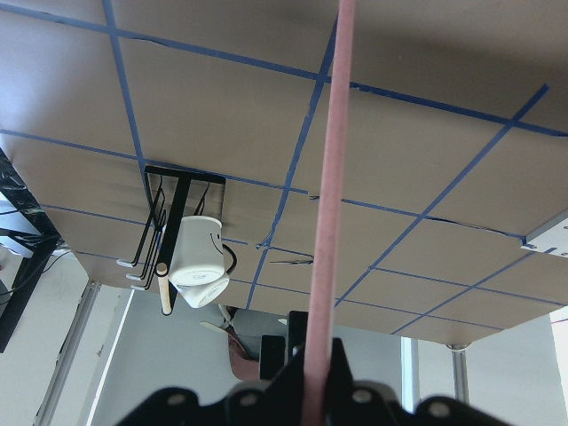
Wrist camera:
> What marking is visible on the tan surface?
The surface is marked with a grid of blue lines.
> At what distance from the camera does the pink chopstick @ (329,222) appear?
That's 143 millimetres.
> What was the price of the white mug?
The photo cannot show its price.
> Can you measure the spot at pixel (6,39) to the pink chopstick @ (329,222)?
Close to 515 millimetres.
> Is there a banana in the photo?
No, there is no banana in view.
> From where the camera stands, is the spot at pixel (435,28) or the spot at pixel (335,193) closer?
The spot at pixel (335,193) is closest.
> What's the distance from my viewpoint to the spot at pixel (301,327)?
That's 275 millimetres.
